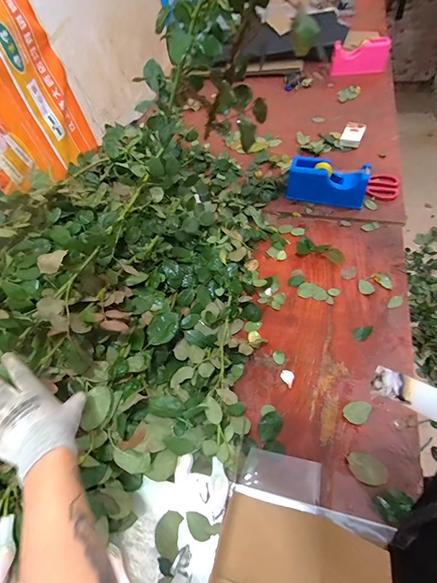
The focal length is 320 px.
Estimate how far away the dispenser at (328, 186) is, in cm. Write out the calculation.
Edges: (288, 177), (367, 187)
Actual span ≈ 20.8 cm
Apparent span = √((367 - 288)² + (187 - 177)²) = 80 px
Distance from the camera = focal length × actual span / apparent span = 320 × 20.8 / 80 = 83.2 cm
